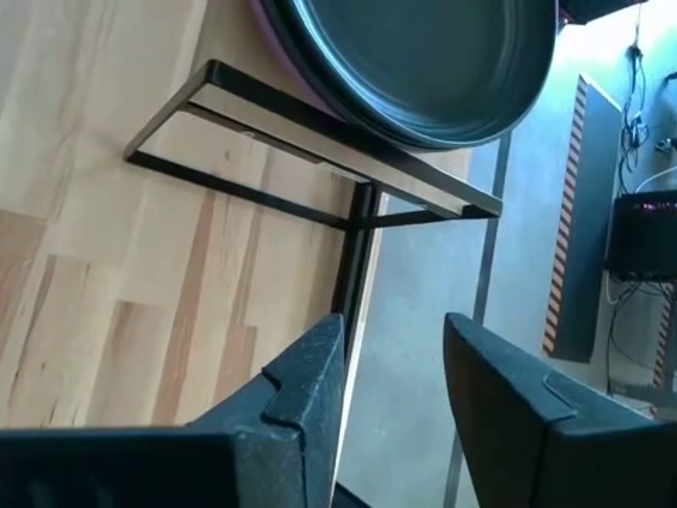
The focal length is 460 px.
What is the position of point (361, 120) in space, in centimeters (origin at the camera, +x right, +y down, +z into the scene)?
(1.1, -6.3, 21.7)

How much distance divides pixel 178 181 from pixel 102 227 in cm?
6.4

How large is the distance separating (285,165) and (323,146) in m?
0.184

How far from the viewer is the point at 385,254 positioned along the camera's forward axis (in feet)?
5.156

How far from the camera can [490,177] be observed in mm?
1900

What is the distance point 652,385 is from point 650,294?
53.4 cm

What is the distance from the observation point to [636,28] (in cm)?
271.6

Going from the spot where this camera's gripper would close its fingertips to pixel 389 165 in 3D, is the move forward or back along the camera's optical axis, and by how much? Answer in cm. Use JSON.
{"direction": "forward", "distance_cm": 13.8}

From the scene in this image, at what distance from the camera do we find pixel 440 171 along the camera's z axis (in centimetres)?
26.1

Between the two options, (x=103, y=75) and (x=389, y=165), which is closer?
(x=389, y=165)

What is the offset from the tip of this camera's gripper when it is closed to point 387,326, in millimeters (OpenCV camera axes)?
(155, 231, 1465)

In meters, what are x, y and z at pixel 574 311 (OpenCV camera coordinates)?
(1.222, 0.295, 2.306)

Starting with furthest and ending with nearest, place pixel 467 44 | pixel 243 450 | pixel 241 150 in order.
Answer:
pixel 241 150 > pixel 467 44 > pixel 243 450

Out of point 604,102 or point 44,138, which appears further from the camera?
point 604,102

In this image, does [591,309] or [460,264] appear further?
[591,309]

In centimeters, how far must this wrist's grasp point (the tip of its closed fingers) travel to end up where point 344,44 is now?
16.2

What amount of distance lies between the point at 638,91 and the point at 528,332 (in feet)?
5.935

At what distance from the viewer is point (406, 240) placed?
1.623 m

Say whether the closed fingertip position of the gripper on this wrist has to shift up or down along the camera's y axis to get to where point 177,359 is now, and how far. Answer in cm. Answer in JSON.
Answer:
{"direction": "down", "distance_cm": 6.2}

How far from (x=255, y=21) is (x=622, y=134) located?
2998 millimetres

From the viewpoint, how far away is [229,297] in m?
0.380

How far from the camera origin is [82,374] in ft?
1.050

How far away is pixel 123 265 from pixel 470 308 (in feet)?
5.439

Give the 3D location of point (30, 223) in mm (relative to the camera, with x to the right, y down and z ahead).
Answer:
(-199, -20, 302)

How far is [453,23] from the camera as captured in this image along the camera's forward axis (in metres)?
0.265

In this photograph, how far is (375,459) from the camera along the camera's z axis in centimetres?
154.6

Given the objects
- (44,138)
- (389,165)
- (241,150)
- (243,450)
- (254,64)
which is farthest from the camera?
(241,150)
